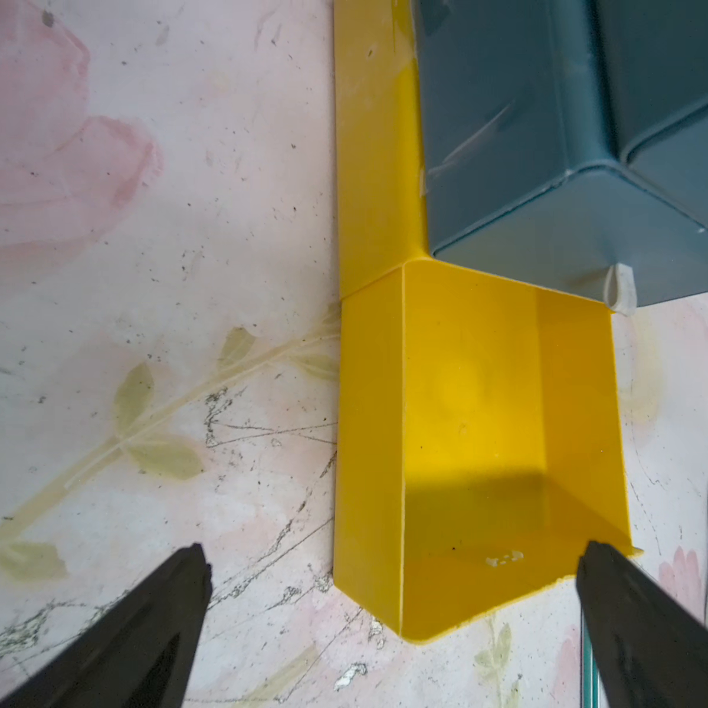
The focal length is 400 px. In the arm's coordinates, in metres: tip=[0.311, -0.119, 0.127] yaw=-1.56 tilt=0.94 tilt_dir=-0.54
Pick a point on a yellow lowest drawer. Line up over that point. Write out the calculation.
Yellow lowest drawer: at (482, 480)
Going straight down, the gripper lands at: (253, 523)
Offset right in the image: about 0.149 m
Offset up in the image: about 0.015 m
Image right, in the arm's axes = (cos(yaw), sin(yaw)) = (cos(-1.56), sin(-1.56)) = (0.011, -1.000)
Image up, in the arm's axes = (-sin(yaw), cos(yaw)) = (1.000, 0.011)
Move = offset right * image right + offset up * image up = 0.149 * (0.011, -1.000) + 0.015 * (1.000, 0.011) = (0.017, -0.149) m
Target = tip + move = (0.311, -0.119) + (0.017, -0.149) = (0.328, -0.268) m
Length of the move = sqrt(0.017^2 + (-0.149)^2) = 0.150 m
Already lined up (within 0.02 m)? 0.150 >= 0.02, so no
